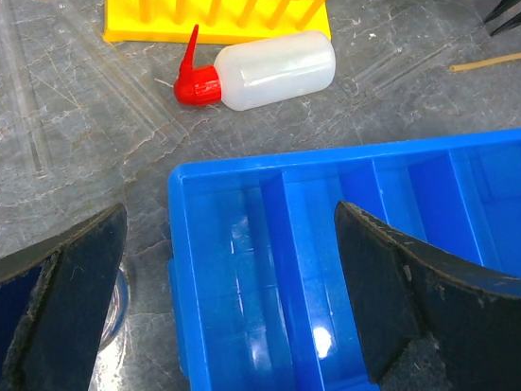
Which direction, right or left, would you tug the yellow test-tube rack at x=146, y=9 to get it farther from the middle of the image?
left

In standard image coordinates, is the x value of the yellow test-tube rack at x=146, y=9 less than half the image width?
yes

